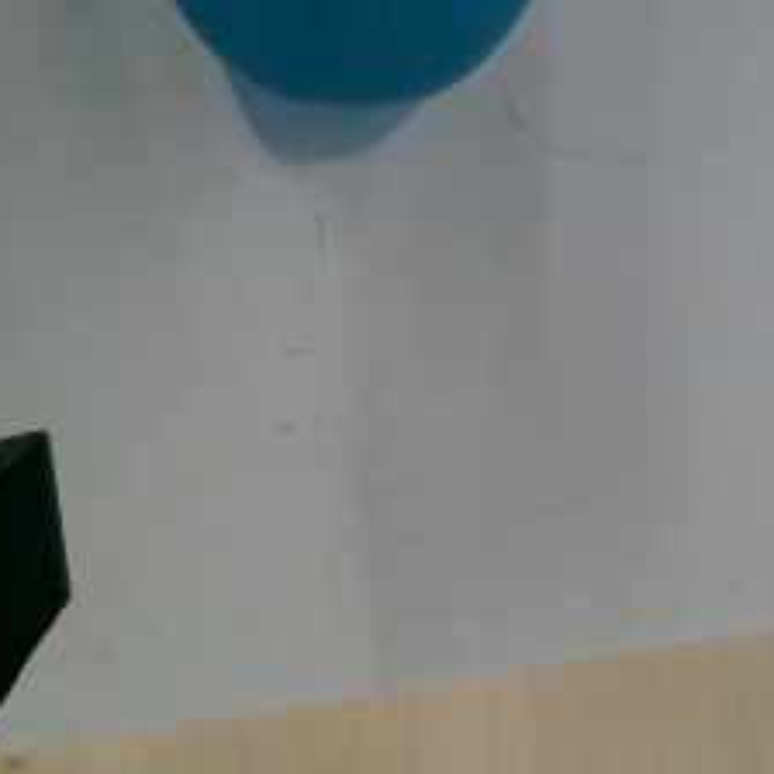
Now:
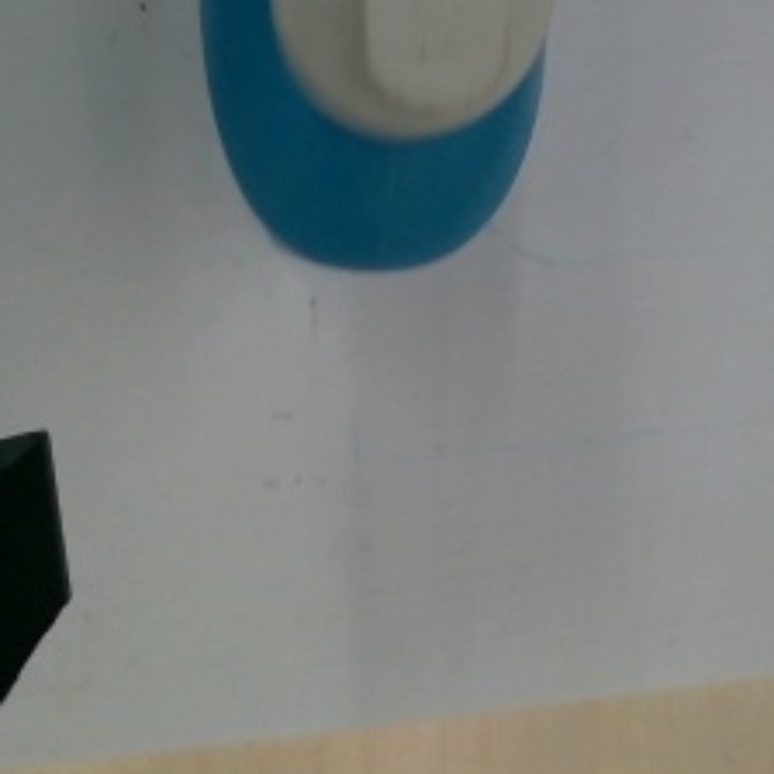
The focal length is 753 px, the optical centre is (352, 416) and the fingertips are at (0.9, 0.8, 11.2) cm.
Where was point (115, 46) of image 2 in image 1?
out of view
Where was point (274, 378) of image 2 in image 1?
[281, 310]
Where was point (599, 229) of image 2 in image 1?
[641, 114]
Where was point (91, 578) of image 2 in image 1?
[100, 543]
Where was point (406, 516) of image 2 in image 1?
[435, 458]
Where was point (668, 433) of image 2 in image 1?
[728, 350]
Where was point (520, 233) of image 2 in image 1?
[549, 123]
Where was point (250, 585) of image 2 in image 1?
[270, 542]
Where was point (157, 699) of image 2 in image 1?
[180, 668]
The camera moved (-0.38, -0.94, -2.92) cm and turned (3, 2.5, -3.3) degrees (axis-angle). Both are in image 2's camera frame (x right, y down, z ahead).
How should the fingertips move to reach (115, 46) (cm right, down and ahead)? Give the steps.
Same point in image 1: out of view, so can't triangulate
Estimated depth ≈ 24.7 cm
Right of the camera ≈ -7.8 cm
Down from the camera ≈ -12.3 cm
From the fingertips = (right, down, depth) − fingertips = (-7.8, -12.3, 24.7) − (0.9, 0.8, 11.2) = (-8.7, -13.1, 13.5) cm
If I closed now, would that point be between the fingertips? no
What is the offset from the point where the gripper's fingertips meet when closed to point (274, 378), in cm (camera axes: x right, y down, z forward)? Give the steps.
Same point in image 1: (281, 310)
Lens distortion: small
Corrected for the turn = (281, 310) rotated by (-3, -2.5, 3.3) degrees = (253, 345)
Parallax in y = 345 − 378 = -33 px
Pixels from centre = 345 − 416 = -71 px
Depth = (focal length × move down − pixels from centre × move ahead) / parallax = (753 × (-0.94) − (-71) × (-2.92)) / (-33) = (-707.82 − 207.32) / (-33) = -915.14 / (-33) = 27.7 cm
Right of the camera = (x − centre x) × depth / focal length = (274 − 352) × 27.7 / 753 = -2.9 cm
Down from the camera = (y − centre y) × depth / focal length = (378 − 416) × 27.7 / 753 = -1.4 cm
From the fingertips = (right, down, depth) − fingertips = (-2.9, -1.4, 27.7) − (0.9, 0.8, 11.2) = (-3.8, -2.2, 16.5) cm
If I closed now, would that point be between the fingertips? no
